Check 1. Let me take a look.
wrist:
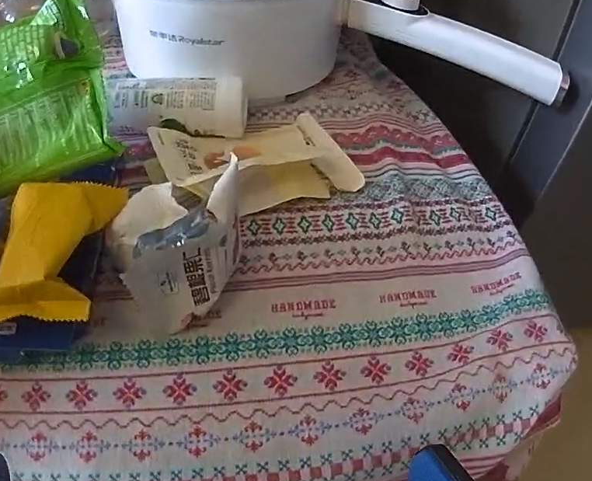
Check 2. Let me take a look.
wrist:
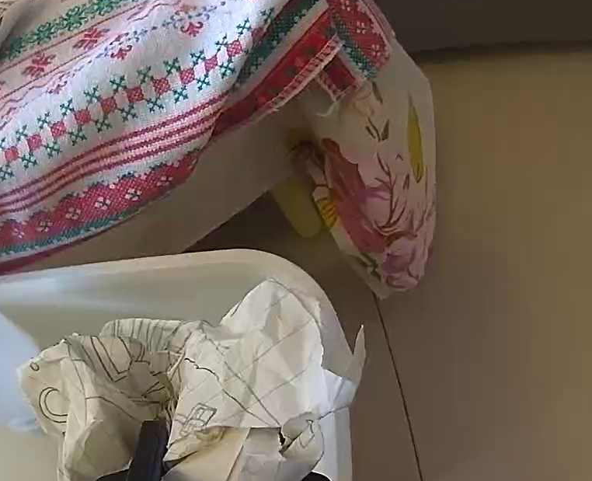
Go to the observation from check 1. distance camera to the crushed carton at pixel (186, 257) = 24.1 centimetres
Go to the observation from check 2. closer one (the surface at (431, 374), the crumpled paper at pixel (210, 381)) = the crumpled paper at pixel (210, 381)
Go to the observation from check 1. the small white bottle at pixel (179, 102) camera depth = 35.7 centimetres
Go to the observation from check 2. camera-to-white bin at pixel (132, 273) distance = 20.8 centimetres
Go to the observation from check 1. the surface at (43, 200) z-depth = 23.7 centimetres
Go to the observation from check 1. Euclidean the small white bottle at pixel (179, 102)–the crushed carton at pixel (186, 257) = 16.9 centimetres
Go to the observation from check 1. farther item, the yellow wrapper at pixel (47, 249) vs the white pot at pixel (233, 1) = the white pot
